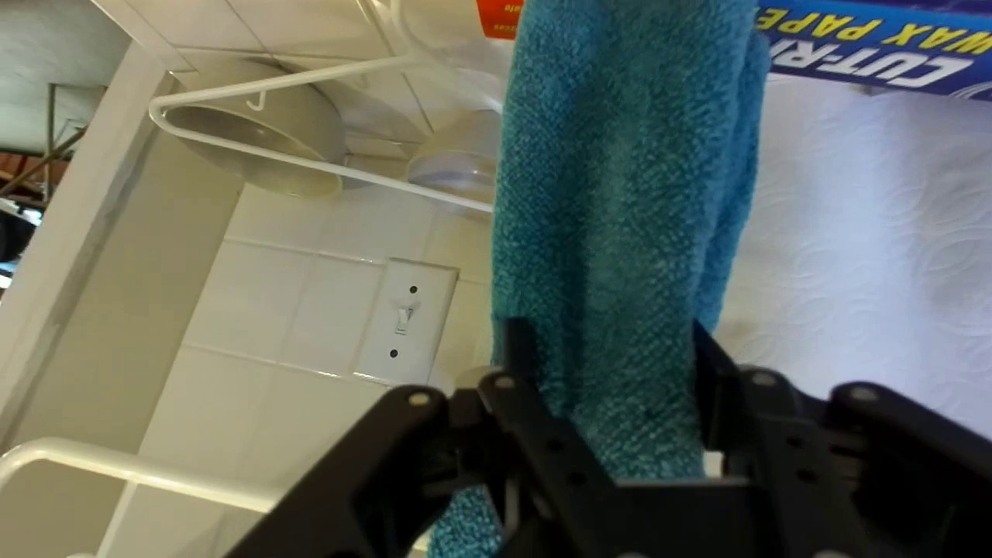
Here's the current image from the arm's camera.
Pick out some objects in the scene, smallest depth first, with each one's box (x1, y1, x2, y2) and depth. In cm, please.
- blue wax paper box: [756, 0, 992, 101], 23.2 cm
- white paper towel roll: [717, 79, 992, 437], 31.5 cm
- white light switch: [355, 260, 459, 384], 50.1 cm

